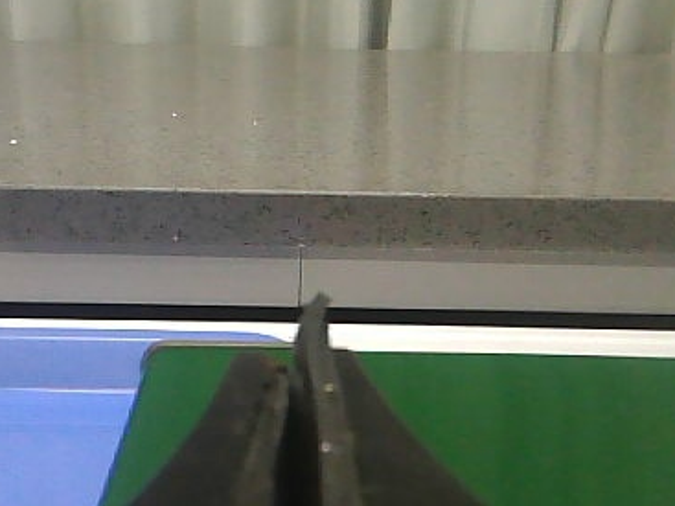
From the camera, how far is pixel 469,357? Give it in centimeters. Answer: 45.5 cm.
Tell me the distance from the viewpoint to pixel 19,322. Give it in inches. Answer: 24.0 in.
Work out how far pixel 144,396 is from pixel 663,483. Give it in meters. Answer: 0.217 m.
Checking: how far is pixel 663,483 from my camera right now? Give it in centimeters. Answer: 37.2 cm.
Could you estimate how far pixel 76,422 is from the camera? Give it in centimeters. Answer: 49.7 cm.
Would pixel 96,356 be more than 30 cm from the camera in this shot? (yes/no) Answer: Yes.
